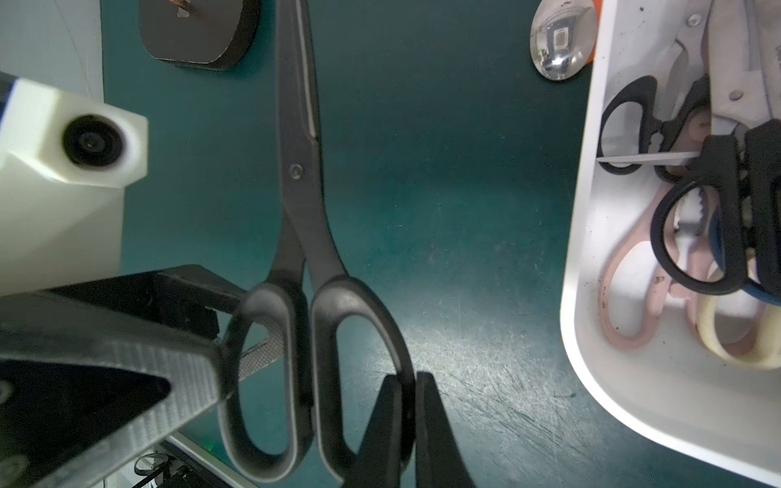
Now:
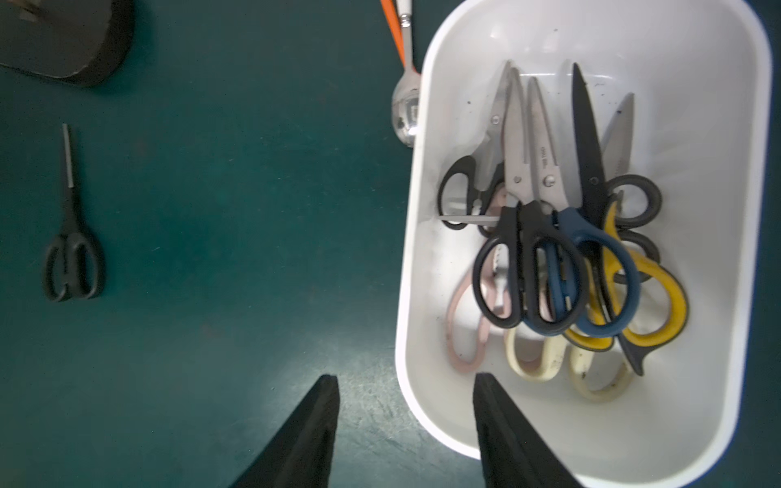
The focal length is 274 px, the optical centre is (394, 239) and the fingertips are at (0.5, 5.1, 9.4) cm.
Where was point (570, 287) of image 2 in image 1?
out of view
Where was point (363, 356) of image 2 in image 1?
[488, 320]
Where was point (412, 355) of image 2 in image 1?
[577, 319]
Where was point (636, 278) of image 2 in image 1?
out of view
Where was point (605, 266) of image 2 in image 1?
out of view
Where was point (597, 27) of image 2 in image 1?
out of view
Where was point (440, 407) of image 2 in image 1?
[610, 381]
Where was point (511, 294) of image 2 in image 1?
[728, 251]
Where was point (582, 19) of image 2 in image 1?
out of view
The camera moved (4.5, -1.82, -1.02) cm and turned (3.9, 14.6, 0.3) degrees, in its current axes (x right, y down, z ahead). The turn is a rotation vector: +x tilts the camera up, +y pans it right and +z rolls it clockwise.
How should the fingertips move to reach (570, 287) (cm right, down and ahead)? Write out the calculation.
In image 1: out of view, so can't triangulate
Estimated depth: about 16.1 cm
Right of the camera: about 10.3 cm
Down from the camera: about 2.6 cm
From the fingertips = (right, down, depth) - fingertips = (10.3, 2.6, 16.1) - (0.5, 5.1, 9.4) = (9.8, -2.5, 6.7) cm
Between the fingers? no
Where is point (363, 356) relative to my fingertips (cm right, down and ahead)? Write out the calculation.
In image 1: (488, 320)
Lens distortion: small
Corrected for the turn = (488, 320) rotated by (-3.9, -14.6, -0.3) degrees = (416, 336)
Shift in x = 416 - 363 = 53 px
Pixels from centre = 416 - 394 = 22 px
Depth = (focal length * move right - pixels from centre * move ahead) / shift = (274 * 4.5 - 22 * (-1.02)) / 53 = (1233 - (-22.44)) / 53 = 1255.44 / 53 = 23.7 cm
Right of the camera: about -2.7 cm
Down from the camera: about 9.4 cm
From the fingertips = (right, down, depth) - fingertips = (-2.7, 9.4, 23.7) - (0.5, 5.1, 9.4) = (-3.2, 4.3, 14.3) cm
Between the fingers? no
